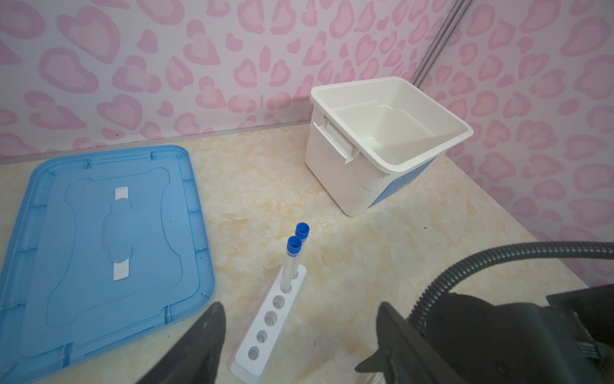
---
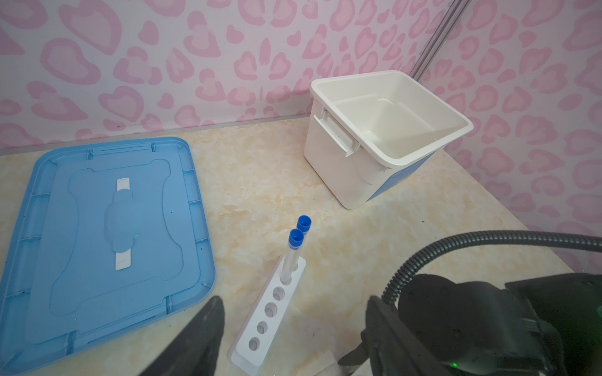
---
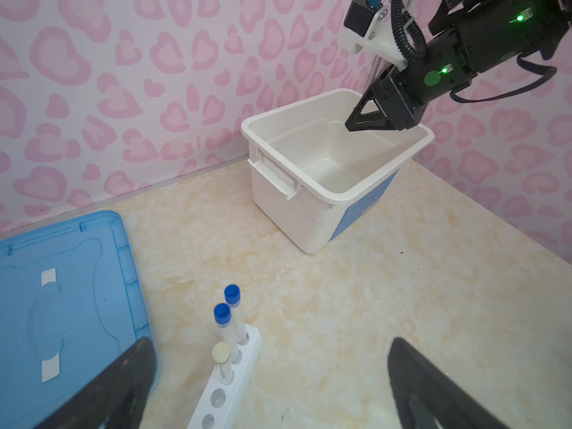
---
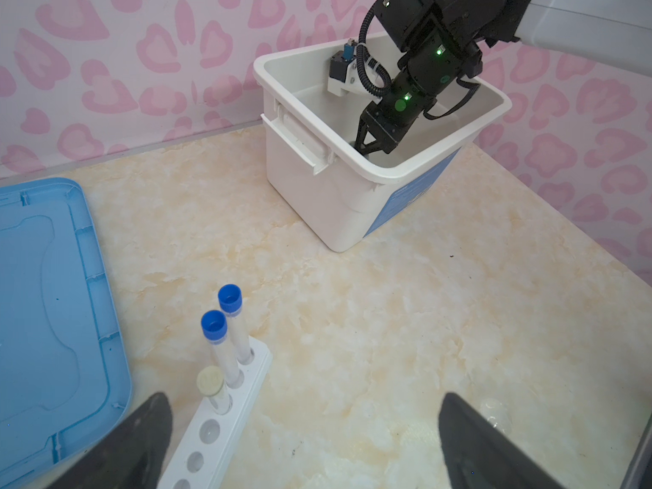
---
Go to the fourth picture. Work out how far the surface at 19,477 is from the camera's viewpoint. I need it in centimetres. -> About 21.6 cm.
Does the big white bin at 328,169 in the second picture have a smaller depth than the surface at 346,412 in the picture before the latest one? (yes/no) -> No.
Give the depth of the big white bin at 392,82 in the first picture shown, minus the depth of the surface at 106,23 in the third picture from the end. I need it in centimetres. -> 22.1 cm.
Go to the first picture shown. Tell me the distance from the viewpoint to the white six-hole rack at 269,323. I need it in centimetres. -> About 29.2 cm.
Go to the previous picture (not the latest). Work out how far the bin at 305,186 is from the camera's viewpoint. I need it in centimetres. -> About 34.5 cm.
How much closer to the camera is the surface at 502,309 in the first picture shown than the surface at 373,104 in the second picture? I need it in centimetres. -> 46.2 cm.
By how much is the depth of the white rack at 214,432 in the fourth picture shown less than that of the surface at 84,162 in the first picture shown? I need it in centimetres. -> 16.5 cm.
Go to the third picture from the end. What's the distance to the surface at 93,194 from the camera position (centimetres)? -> About 36.3 cm.
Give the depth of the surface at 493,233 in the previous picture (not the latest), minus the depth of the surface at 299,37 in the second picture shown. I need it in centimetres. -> 8.8 cm.
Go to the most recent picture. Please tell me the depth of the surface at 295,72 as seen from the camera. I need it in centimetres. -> About 39.8 cm.
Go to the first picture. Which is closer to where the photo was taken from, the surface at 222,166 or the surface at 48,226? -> The surface at 48,226.
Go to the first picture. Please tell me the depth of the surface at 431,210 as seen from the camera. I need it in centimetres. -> About 55.3 cm.
